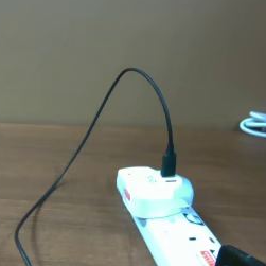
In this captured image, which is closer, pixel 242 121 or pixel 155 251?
pixel 155 251

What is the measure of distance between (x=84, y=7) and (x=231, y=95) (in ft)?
1.011

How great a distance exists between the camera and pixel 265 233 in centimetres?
42.2

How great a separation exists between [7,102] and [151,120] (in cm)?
27.0

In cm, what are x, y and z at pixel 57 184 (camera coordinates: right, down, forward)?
(-10.0, 6.8, 45.0)

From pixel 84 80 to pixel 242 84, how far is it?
10.96 inches

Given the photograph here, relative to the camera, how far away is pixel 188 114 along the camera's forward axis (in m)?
0.677

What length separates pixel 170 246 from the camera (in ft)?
1.121

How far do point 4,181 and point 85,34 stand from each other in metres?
0.287

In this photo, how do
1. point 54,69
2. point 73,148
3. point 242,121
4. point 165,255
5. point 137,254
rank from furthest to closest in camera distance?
point 242,121 → point 54,69 → point 73,148 → point 137,254 → point 165,255

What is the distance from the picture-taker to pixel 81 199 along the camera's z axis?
429 mm

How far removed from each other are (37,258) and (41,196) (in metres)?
0.104

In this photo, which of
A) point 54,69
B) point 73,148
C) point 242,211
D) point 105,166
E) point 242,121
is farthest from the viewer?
point 242,121

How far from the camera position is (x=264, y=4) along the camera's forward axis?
614 millimetres

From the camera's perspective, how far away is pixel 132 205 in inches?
14.83

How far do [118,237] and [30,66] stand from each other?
351 millimetres

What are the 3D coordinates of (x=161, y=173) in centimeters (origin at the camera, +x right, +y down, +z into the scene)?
(2.8, 4.4, 39.1)

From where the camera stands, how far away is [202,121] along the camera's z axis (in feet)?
2.260

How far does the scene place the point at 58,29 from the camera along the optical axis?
567 millimetres

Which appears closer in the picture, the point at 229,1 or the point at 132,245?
the point at 132,245

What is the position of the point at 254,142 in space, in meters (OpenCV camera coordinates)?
(0.197, 0.016, 0.648)

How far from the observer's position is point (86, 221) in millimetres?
390
